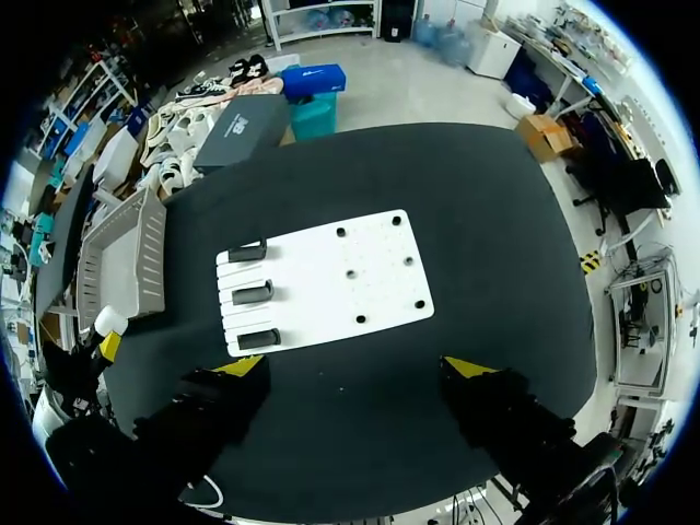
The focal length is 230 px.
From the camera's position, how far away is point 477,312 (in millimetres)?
304

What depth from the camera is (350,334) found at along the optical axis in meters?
0.294

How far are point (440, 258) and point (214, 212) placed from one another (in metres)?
0.379

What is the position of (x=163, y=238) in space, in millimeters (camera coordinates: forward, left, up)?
(334, 375, 70)

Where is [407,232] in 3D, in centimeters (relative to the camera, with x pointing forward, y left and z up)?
(31.9, -7.5, 6.0)

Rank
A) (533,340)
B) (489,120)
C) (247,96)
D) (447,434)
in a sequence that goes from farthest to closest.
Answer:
(489,120)
(247,96)
(533,340)
(447,434)

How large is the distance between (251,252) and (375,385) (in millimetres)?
250

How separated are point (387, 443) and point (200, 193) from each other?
0.538m

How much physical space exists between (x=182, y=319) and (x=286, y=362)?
20.2cm

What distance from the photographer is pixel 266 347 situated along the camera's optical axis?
0.294 metres

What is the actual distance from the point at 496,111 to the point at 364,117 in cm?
122.6

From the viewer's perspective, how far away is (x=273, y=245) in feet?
1.042

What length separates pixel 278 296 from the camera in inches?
11.94

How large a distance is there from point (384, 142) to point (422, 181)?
102mm

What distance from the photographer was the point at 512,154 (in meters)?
0.363

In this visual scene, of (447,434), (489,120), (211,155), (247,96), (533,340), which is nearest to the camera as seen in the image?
(447,434)

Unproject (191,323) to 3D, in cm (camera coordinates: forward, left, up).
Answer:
(30.4, 26.7, -8.0)

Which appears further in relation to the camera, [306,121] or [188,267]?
[306,121]

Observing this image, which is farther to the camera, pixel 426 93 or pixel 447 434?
pixel 426 93

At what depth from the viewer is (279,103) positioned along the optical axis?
56.1cm

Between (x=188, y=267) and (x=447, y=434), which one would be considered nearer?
(x=447, y=434)

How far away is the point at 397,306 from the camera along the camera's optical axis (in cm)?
29.9

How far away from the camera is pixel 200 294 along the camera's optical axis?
313 mm
